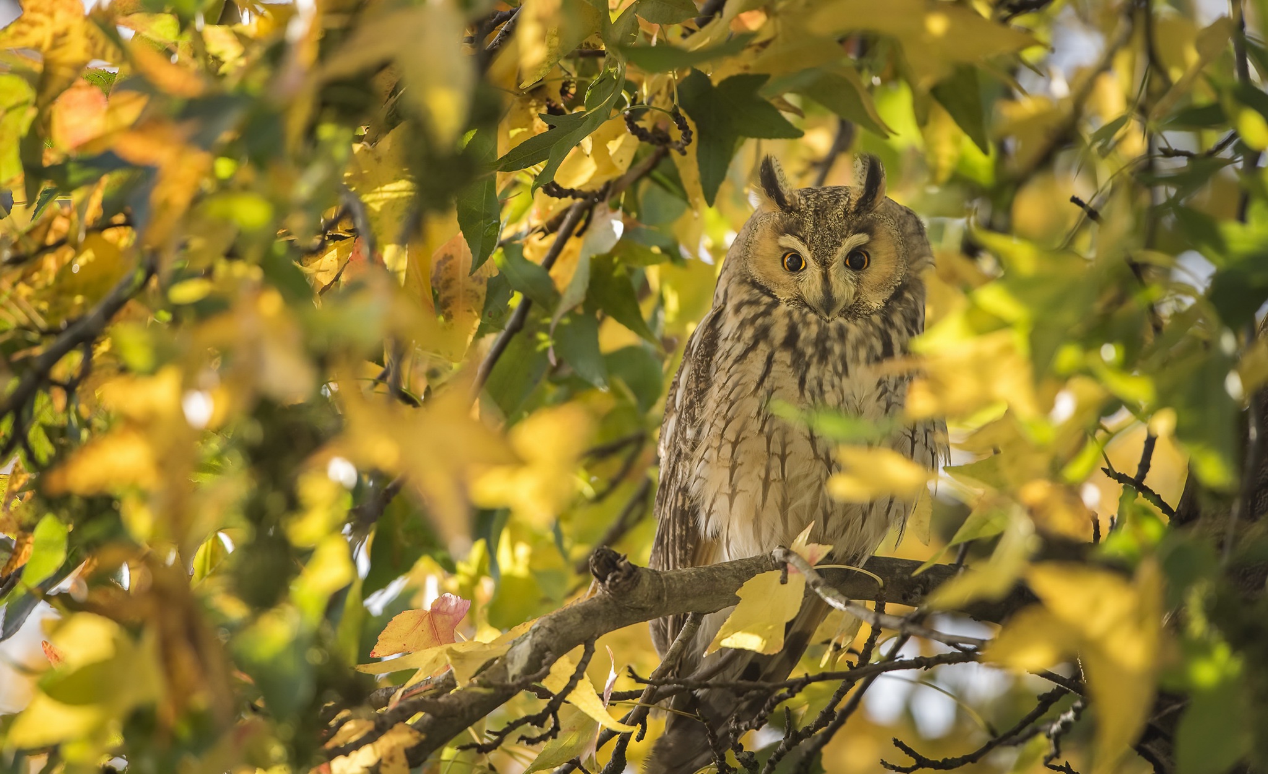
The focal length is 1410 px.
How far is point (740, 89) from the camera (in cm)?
52.6
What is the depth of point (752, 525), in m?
0.707
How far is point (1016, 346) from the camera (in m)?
0.364
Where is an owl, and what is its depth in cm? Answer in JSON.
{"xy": [774, 466], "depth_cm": 68.9}
